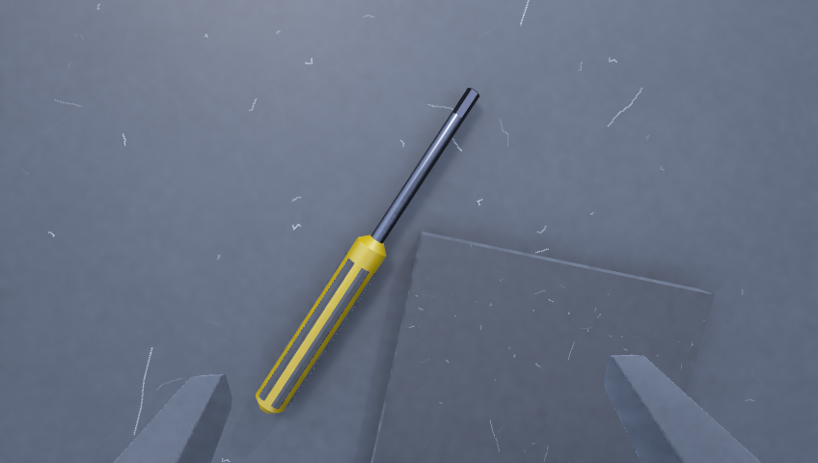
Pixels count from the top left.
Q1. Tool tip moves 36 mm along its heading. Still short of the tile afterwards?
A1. Yes.

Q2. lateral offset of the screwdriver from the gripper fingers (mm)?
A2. Left: 21 mm.

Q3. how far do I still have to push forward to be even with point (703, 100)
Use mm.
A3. About 105 mm.

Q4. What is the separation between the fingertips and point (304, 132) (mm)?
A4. About 106 mm.

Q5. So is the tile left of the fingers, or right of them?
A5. Right.

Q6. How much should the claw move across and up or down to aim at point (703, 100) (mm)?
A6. Right: 106 mm / up: 29 mm.

